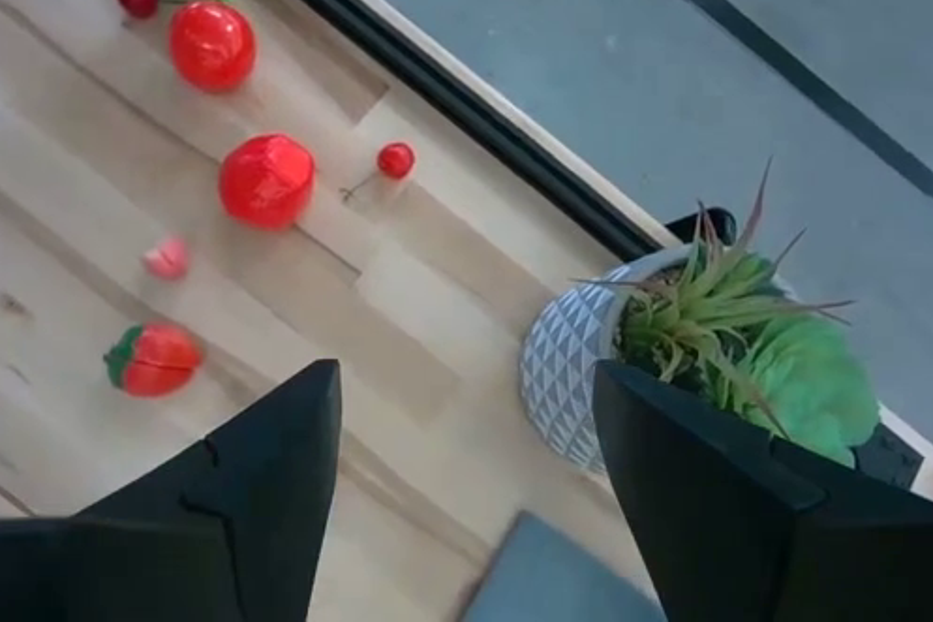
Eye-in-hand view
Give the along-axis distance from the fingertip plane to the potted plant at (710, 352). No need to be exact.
14 centimeters
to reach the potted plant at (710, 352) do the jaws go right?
Yes
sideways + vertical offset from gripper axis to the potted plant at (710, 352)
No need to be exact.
11 centimeters right, 7 centimeters down
